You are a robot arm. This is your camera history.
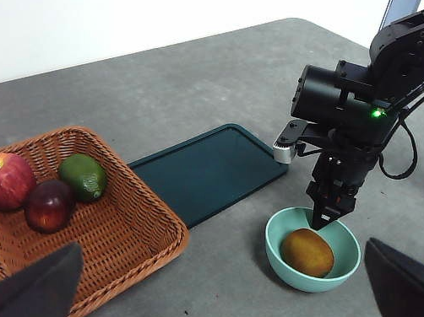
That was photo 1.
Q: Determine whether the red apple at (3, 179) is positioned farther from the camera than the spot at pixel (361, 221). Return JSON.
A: {"answer": false}
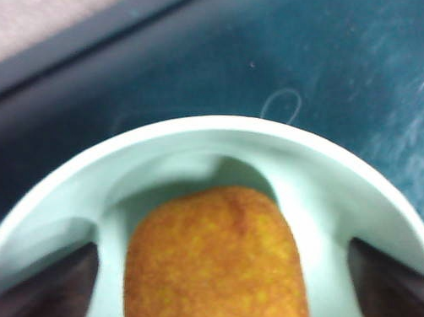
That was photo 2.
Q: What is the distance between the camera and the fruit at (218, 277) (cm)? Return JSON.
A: {"answer_cm": 10.0}
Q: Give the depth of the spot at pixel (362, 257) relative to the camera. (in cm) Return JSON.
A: {"answer_cm": 10.8}
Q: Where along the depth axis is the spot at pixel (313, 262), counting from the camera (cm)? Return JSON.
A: {"answer_cm": 13.6}
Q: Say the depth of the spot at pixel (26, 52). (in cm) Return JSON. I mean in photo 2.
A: {"answer_cm": 14.4}
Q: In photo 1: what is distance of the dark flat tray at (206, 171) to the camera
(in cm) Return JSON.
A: {"answer_cm": 64.3}
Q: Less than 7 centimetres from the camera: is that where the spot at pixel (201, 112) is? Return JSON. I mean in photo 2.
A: {"answer": false}
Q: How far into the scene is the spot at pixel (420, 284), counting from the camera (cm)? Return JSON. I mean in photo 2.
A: {"answer_cm": 8.9}
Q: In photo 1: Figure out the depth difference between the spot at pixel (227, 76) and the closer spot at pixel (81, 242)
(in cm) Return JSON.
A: {"answer_cm": 41.0}
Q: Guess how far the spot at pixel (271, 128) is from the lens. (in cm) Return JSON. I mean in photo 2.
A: {"answer_cm": 9.4}
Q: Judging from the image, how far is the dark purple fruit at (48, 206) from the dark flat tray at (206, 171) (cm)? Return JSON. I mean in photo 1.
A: {"answer_cm": 25.2}
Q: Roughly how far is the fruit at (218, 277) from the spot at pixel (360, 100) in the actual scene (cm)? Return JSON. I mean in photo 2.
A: {"answer_cm": 9.3}
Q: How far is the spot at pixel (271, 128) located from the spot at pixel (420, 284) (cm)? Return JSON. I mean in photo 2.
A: {"answer_cm": 5.1}
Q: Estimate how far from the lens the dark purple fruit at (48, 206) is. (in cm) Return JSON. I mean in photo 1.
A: {"answer_cm": 48.4}
